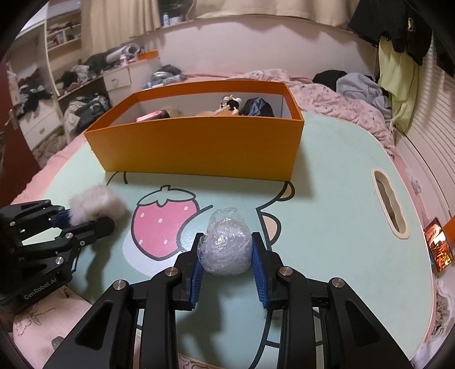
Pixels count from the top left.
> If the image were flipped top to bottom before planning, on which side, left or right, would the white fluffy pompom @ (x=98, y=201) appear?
left
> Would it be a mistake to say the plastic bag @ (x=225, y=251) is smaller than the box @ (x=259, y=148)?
no
